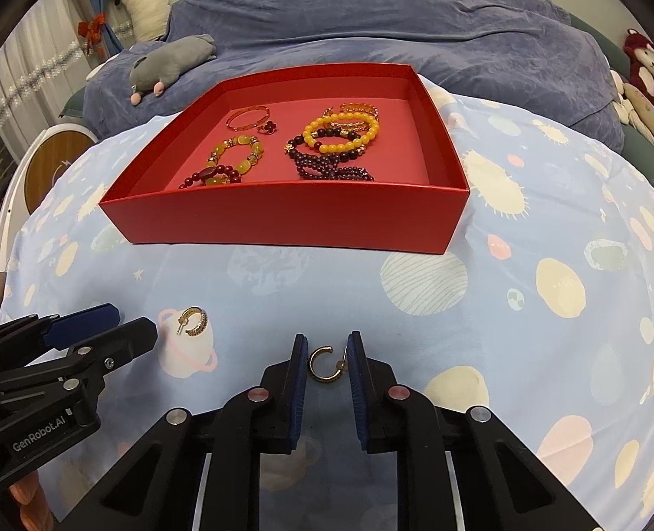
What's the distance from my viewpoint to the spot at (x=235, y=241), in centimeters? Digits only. 16.4
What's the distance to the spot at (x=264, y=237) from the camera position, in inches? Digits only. 6.2
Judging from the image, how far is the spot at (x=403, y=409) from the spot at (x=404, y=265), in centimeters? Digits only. 9.1
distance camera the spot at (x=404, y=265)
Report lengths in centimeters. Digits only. 14.6
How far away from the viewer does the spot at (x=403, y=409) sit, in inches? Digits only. 2.7
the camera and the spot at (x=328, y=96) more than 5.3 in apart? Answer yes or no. yes
